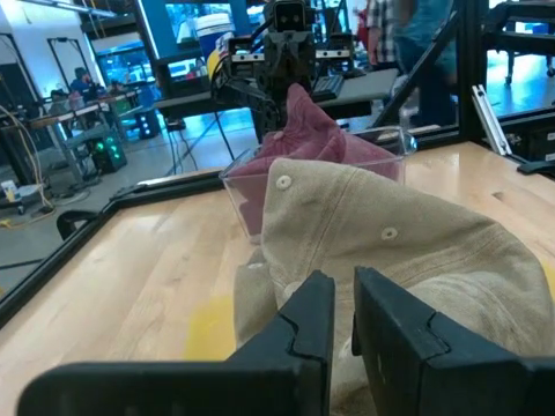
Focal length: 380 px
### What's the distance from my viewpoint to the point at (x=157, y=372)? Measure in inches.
1.4 inches

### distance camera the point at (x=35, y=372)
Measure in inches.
14.6 inches

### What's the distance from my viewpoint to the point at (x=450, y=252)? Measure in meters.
0.192 meters

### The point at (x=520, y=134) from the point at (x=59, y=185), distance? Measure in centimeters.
457.9 centimeters

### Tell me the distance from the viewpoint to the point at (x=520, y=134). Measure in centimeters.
72.1 centimeters

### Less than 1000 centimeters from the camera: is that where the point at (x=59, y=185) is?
yes

